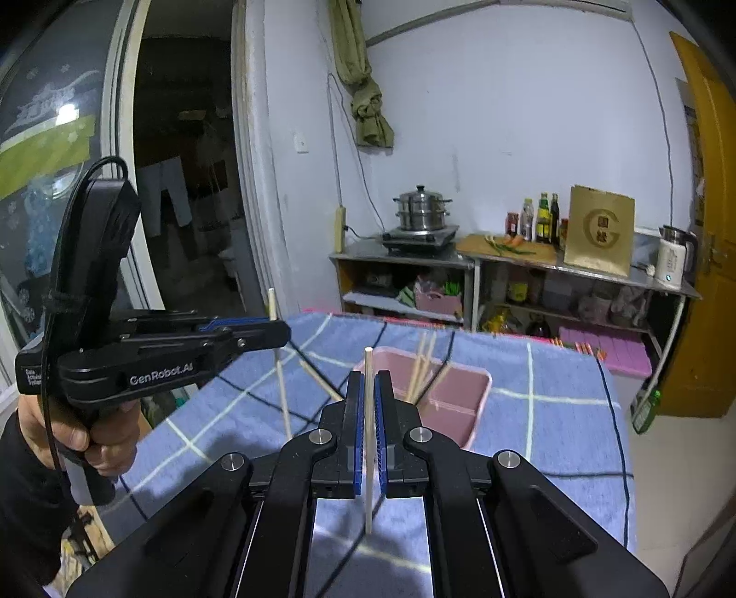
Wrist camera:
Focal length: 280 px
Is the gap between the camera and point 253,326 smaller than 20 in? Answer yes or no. yes
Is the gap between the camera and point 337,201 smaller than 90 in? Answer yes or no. yes
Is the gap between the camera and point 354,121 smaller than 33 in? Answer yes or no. no
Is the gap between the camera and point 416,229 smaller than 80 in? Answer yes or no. yes
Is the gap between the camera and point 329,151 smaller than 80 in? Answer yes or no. yes
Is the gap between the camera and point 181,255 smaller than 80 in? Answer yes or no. no
